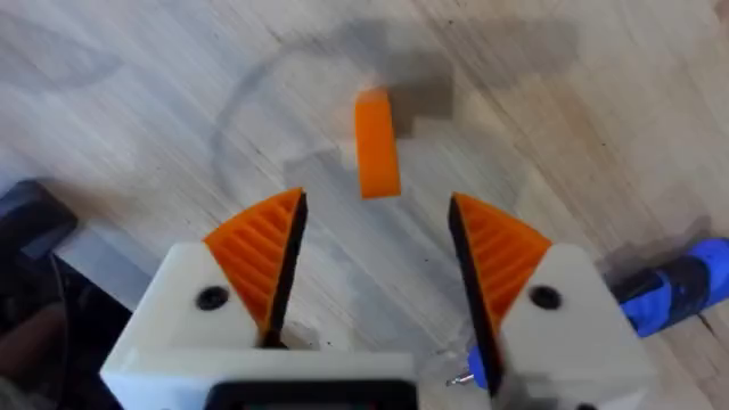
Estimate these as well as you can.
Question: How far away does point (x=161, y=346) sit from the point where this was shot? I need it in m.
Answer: 0.138 metres, roughly.

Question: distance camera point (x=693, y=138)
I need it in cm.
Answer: 28.3 centimetres.

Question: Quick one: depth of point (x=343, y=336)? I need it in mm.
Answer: Roughly 345 millimetres.

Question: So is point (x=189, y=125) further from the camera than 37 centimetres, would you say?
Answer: No.

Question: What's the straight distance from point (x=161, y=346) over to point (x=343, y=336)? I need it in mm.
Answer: approx 222 millimetres

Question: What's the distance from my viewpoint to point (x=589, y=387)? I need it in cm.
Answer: It's 13.4 centimetres away.

